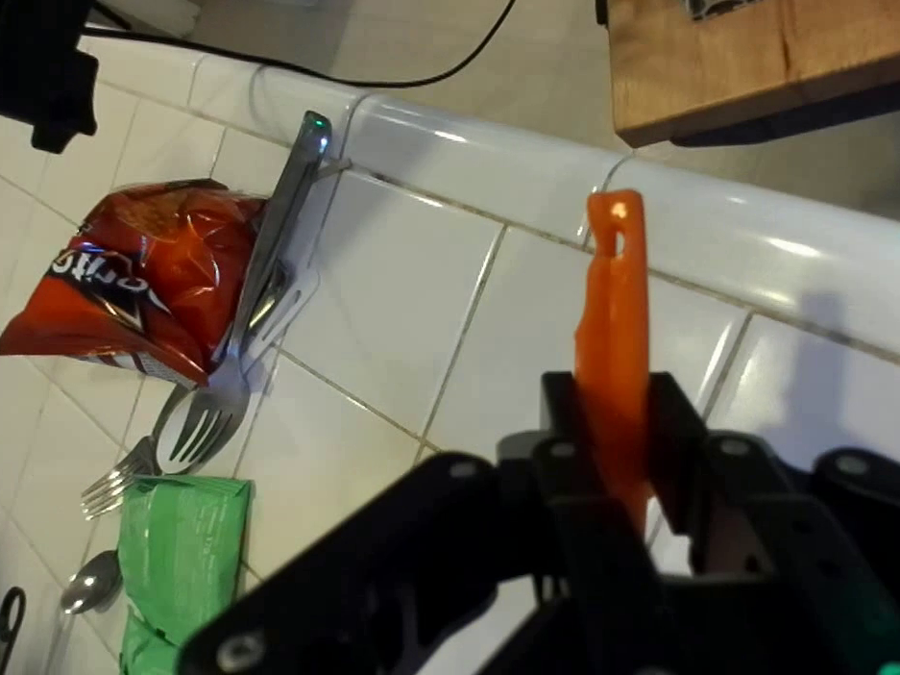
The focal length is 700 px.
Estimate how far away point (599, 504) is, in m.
0.10
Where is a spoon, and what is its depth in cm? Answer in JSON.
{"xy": [92, 587], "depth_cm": 42.9}
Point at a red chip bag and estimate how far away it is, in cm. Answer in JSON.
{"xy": [131, 306], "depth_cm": 35.1}
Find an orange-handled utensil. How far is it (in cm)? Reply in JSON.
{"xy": [614, 327], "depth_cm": 15.6}
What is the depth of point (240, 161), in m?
0.42
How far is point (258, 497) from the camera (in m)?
0.38
